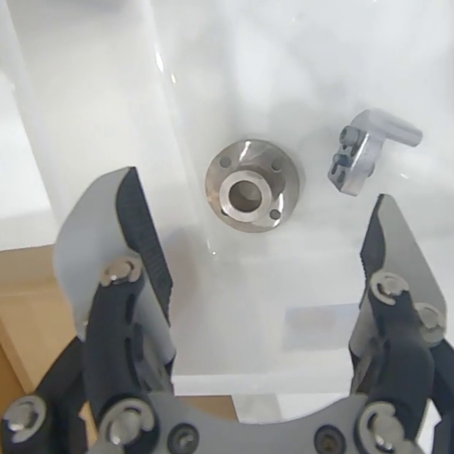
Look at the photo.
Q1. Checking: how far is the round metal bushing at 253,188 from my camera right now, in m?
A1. 0.200

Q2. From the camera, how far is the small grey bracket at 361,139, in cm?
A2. 17.6

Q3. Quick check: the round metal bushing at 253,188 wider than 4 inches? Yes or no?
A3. no

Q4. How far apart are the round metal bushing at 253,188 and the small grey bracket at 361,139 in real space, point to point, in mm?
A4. 63

